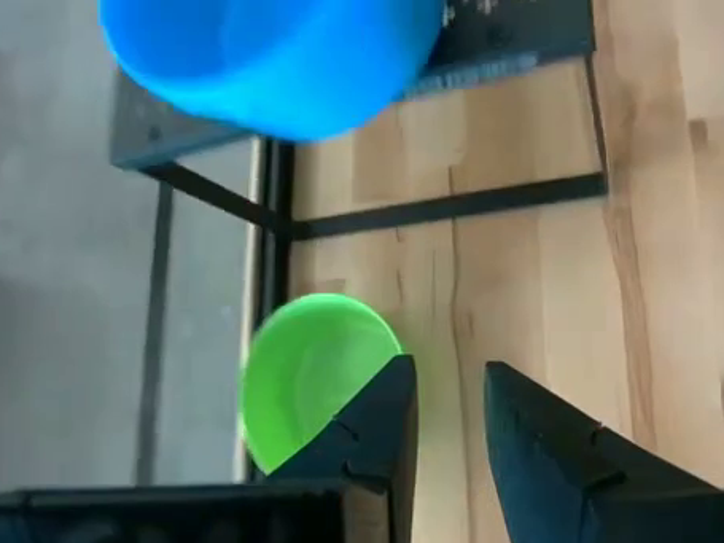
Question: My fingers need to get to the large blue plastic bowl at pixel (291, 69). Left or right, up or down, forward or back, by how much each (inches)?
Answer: 1.7 inches left, 2.5 inches up, 2.3 inches forward.

